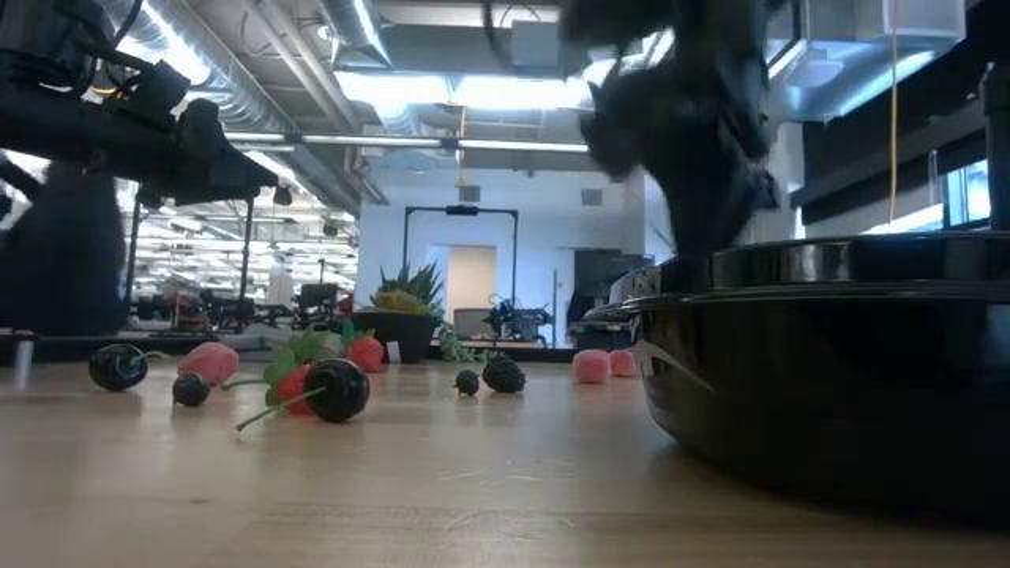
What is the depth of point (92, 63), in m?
0.431
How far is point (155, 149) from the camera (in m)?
0.449
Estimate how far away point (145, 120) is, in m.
0.453
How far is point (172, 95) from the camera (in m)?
0.465
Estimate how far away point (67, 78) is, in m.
0.419
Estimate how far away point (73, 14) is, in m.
0.411
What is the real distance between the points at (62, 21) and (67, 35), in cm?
1.1
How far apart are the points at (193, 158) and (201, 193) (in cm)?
12.7
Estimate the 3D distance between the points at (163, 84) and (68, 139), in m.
0.091
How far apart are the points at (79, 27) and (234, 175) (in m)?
0.154
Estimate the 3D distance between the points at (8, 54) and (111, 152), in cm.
9.4
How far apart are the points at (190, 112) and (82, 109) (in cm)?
8.8
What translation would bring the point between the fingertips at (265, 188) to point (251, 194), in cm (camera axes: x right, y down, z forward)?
-2.0, 0.5, 1.0
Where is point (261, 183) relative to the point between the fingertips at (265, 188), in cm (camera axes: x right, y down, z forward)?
1.1, 0.2, -3.4
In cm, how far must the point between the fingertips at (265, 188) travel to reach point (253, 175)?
4.2
